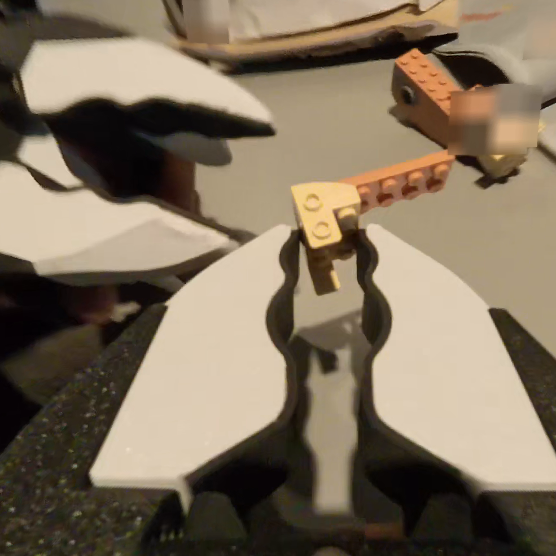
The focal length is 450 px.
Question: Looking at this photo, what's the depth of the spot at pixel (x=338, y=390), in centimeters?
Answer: about 19.6 cm

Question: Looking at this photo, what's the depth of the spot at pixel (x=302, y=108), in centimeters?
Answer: about 31.8 cm

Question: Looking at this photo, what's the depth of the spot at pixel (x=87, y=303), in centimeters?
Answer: about 18.9 cm

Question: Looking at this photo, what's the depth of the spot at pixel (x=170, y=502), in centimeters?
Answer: about 6.5 cm

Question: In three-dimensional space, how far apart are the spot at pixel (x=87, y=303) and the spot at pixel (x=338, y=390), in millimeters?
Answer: about 108 mm

